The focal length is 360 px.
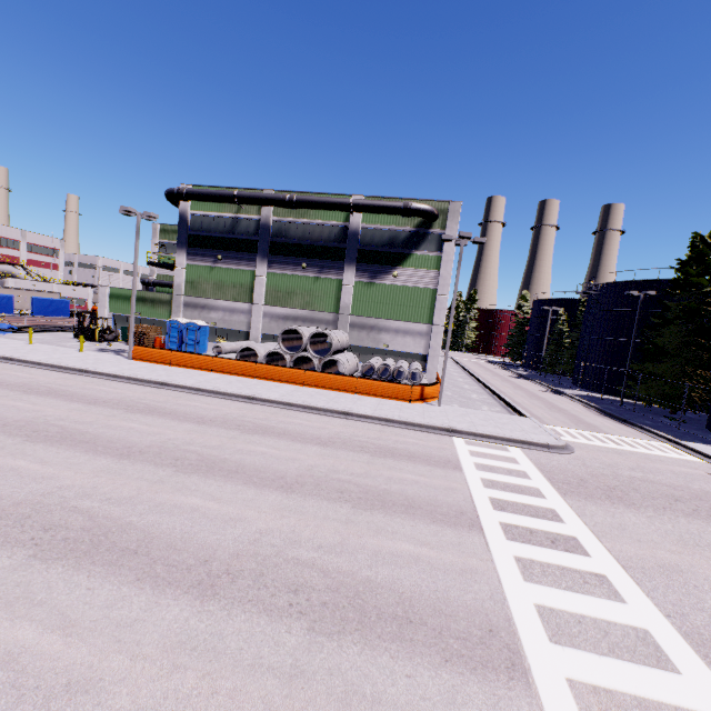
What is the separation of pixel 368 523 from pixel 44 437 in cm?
1035

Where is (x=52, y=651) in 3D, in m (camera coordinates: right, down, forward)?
(-3.90, 3.81, 4.58)

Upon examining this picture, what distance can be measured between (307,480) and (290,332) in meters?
17.9

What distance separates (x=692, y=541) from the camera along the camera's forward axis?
9359 mm

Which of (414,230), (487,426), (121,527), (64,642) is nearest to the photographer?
(64,642)

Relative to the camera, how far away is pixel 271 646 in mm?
5016

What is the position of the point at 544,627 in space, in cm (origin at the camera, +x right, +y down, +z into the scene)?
(316, 453, 593)

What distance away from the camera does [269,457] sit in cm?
1152

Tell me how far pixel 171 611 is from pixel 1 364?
22269 millimetres

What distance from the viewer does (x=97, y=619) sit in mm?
5102

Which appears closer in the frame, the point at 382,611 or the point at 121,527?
the point at 382,611

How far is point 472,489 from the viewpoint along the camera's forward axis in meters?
10.9

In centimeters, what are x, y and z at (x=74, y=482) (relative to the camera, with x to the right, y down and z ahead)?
(-681, 309, 862)

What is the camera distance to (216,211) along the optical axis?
32.2 meters

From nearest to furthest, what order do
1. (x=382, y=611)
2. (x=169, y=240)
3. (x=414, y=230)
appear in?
(x=382, y=611), (x=414, y=230), (x=169, y=240)

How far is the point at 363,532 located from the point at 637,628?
200 inches

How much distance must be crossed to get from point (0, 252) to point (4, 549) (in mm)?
91788

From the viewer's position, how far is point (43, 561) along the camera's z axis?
6.05 metres

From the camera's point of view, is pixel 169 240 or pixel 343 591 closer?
pixel 343 591

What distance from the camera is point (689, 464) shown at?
16312 mm

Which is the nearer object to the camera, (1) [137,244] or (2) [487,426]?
(2) [487,426]

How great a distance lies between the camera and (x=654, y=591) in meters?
7.17

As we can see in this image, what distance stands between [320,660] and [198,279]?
33.4m
